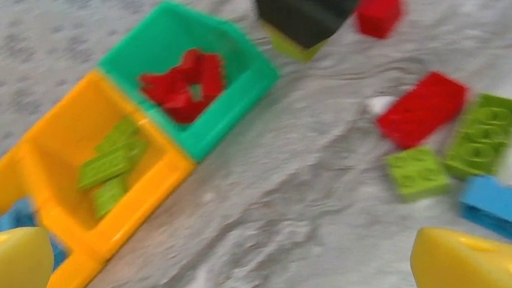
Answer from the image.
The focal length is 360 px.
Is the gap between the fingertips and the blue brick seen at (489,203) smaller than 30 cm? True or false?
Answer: true
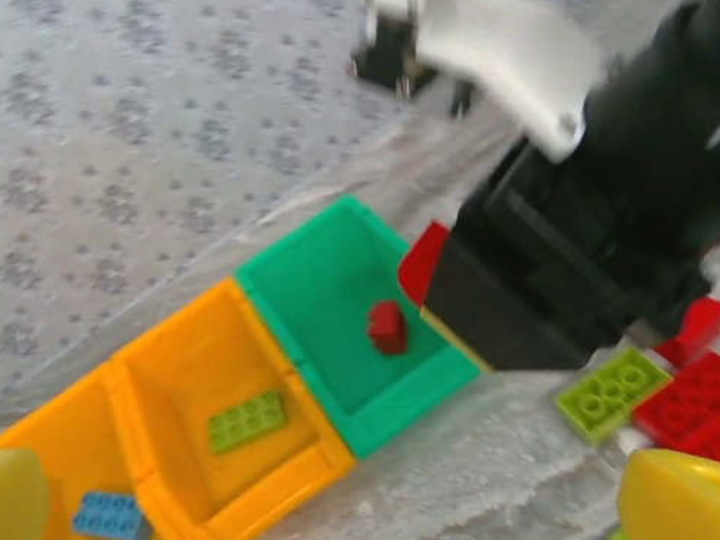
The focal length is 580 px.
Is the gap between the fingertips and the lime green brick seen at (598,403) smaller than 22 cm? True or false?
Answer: false
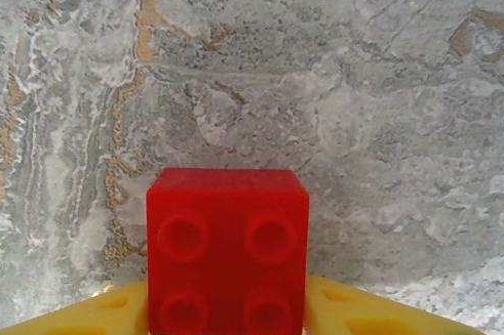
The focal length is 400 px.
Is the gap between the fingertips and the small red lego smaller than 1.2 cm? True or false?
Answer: false
